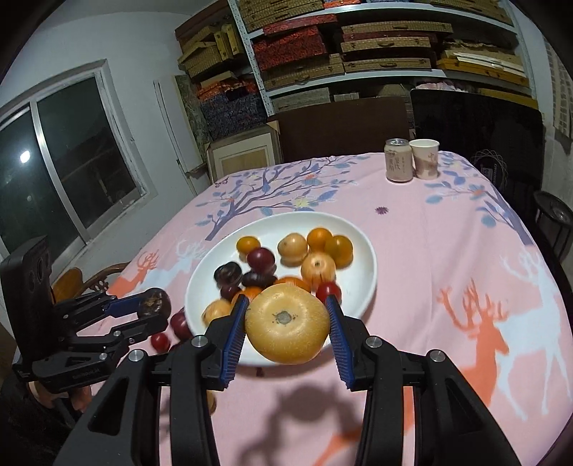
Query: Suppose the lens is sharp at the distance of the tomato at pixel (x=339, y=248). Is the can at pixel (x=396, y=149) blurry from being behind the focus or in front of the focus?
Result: behind the focus
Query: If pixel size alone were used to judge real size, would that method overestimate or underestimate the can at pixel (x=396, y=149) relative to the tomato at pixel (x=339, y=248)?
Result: underestimate
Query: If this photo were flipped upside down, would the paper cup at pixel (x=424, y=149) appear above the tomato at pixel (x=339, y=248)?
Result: no
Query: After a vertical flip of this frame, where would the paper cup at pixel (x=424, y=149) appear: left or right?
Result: right
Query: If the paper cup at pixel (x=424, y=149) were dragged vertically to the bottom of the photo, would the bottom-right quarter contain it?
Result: yes
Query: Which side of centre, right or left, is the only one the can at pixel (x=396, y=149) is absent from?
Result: left
